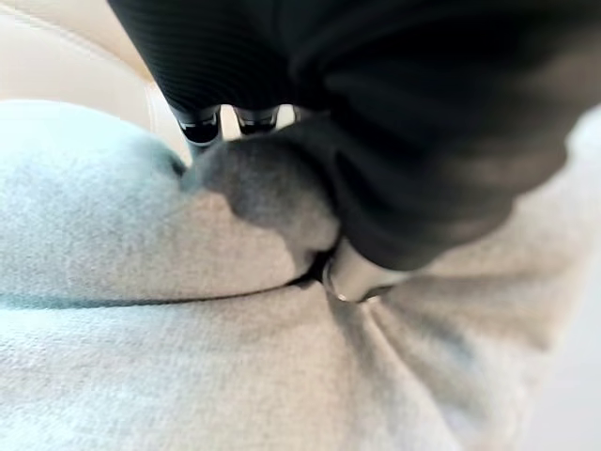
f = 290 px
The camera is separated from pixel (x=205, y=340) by 76 mm.
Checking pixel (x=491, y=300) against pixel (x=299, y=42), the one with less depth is pixel (x=299, y=42).
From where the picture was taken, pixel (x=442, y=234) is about 67 mm away.
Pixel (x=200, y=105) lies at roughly 83 mm from the camera.
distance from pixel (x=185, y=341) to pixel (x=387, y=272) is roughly 57 mm
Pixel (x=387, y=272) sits 81 mm from the camera.
